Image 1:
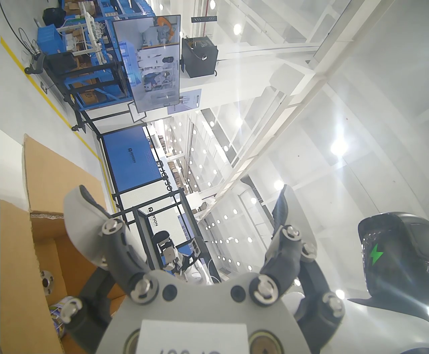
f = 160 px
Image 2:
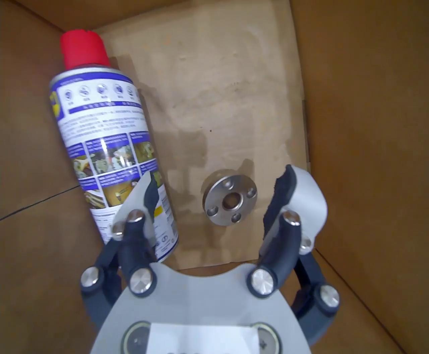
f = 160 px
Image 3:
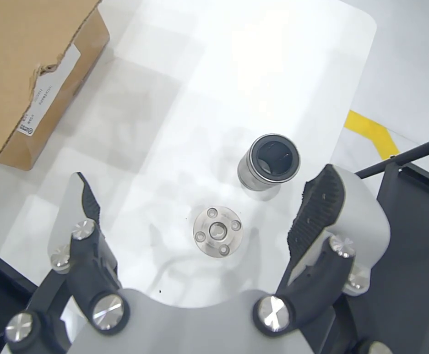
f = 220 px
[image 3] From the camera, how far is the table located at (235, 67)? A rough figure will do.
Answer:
About 32 cm.
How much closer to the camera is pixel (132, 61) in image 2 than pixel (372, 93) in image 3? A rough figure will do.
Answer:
92 cm.
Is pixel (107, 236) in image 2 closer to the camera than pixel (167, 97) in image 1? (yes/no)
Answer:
Yes.
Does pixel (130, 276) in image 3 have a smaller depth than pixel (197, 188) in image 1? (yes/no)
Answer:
Yes.
